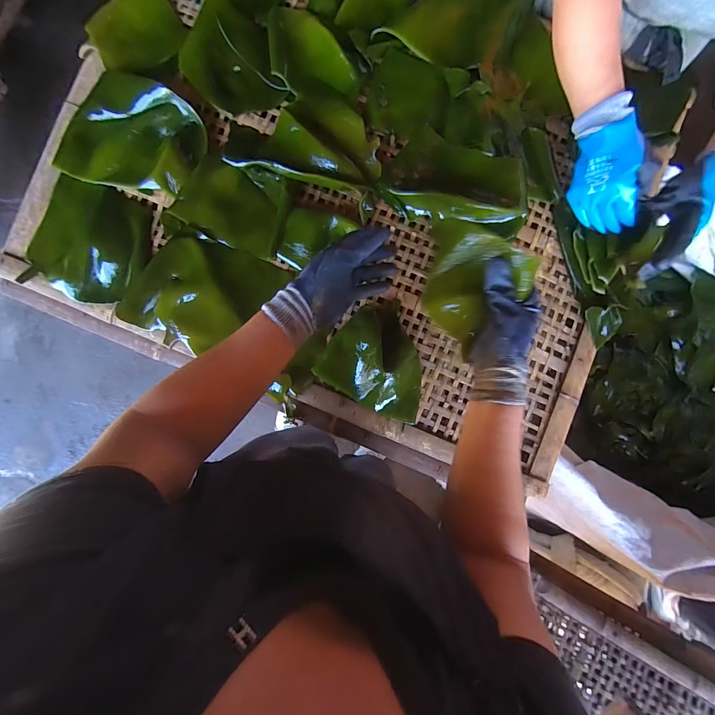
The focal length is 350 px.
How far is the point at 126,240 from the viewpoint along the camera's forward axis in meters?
0.582

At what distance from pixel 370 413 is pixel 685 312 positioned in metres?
1.350

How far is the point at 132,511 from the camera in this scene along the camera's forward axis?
0.980 feet

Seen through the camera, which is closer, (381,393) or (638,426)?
(381,393)

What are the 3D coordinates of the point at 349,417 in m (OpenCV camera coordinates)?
(-0.014, 0.103, 0.600)

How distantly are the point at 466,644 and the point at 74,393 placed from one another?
1789 mm

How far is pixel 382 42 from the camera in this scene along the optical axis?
61.5 cm

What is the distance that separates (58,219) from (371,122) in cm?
56.2

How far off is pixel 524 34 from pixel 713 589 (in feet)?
4.686

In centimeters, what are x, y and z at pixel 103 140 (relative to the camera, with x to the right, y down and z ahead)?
(-41.5, -35.5, 57.6)

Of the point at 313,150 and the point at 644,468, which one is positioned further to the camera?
the point at 644,468

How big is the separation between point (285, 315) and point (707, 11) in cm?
75.0

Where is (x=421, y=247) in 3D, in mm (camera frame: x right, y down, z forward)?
(110, -189, 605)

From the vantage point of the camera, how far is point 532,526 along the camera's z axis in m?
1.145

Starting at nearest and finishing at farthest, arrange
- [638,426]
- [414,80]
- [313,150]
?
[313,150]
[414,80]
[638,426]

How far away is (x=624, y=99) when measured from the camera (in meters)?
0.438

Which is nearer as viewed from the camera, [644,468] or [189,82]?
[189,82]

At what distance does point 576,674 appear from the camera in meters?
0.729

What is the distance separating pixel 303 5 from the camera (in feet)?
2.070

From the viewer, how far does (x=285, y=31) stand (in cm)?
60.7

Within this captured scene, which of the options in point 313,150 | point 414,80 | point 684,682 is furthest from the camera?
point 684,682

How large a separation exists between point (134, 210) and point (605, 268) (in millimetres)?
795

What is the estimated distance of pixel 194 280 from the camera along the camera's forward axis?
576 mm
